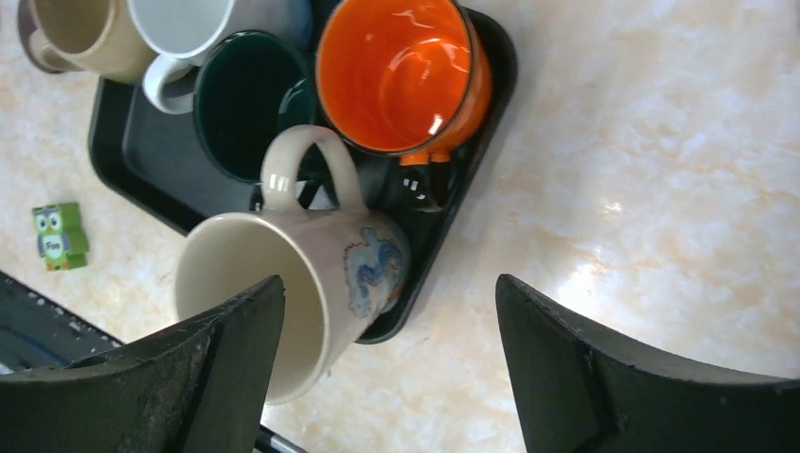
[request] If the robot visits the white cup at pixel 181,25 first and then the orange cup at pixel 404,75, which way does it travel between them, left or right?
[reply] right
[request] Suppose wrapping paper unrolled sideways across the frame reached the dark green cup at pixel 254,89 first and the orange cup at pixel 404,75 second. Which edge, left or right, did it start at?
[reply] left
[request] If the left and right halves of the photo were swapped, would the dark green cup at pixel 254,89 end up in the left half?
[reply] no
